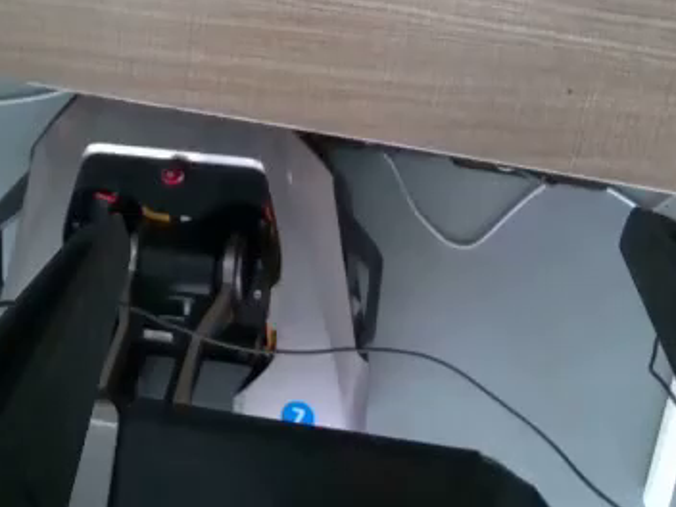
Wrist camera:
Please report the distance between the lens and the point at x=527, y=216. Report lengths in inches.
Looks like 42.7 inches.

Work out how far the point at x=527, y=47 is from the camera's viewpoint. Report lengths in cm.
Approximately 32.8 centimeters.

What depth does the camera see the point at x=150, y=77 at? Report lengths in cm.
Maybe 34.5 centimeters.

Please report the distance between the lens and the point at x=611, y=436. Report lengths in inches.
44.2 inches or so.

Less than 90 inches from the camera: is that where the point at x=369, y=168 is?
yes

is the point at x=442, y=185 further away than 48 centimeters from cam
yes

